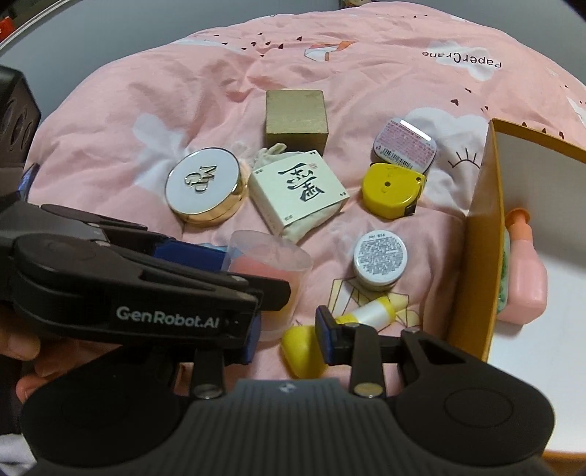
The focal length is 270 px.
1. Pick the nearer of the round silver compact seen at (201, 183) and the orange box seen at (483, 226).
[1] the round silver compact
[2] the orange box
[2]
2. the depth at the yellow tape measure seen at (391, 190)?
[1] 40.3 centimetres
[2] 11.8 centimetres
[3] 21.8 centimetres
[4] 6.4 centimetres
[3]
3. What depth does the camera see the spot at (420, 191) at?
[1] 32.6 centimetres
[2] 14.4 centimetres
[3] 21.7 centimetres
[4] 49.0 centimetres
[3]
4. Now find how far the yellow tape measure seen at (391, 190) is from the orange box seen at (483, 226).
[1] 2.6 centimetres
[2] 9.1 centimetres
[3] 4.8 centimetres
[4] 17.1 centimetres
[2]
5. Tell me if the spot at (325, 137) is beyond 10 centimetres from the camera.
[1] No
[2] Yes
[2]
